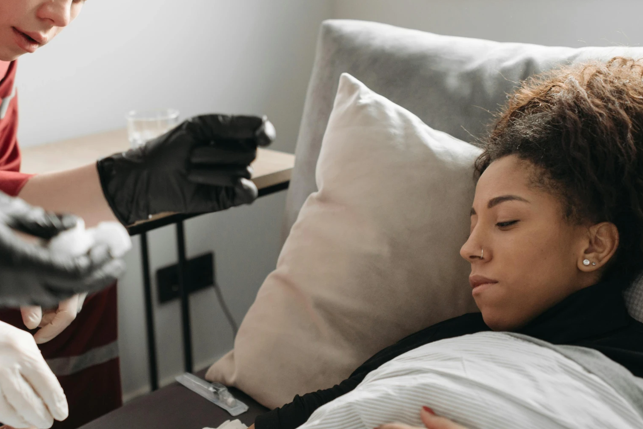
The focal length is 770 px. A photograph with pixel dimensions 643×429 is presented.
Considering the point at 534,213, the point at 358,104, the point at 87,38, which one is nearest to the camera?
the point at 534,213

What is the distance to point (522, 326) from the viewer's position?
1.04m

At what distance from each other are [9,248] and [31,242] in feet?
0.19

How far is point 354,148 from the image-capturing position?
1193 mm

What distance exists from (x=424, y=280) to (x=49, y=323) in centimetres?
55

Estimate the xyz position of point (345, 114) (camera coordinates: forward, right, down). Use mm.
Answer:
(1226, 38, -161)

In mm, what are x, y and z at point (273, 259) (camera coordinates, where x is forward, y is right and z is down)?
(2397, -151, 140)

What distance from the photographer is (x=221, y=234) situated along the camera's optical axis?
7.32 ft

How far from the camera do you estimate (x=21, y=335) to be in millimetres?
866

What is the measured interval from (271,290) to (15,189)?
0.42m

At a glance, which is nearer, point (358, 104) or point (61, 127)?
point (358, 104)

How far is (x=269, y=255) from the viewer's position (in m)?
2.39

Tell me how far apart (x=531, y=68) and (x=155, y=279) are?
1250 mm

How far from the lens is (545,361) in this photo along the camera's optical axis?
89cm

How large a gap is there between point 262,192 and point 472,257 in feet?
2.18

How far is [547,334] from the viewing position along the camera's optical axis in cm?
101

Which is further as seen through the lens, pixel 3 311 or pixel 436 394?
pixel 3 311

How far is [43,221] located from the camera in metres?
0.68

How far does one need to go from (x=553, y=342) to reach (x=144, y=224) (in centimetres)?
78

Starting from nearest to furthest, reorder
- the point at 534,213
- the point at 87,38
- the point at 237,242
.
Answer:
1. the point at 534,213
2. the point at 87,38
3. the point at 237,242

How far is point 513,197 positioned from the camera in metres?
1.03

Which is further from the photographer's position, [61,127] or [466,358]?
[61,127]

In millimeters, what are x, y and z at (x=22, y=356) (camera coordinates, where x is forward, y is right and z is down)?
(829, -326, 155)
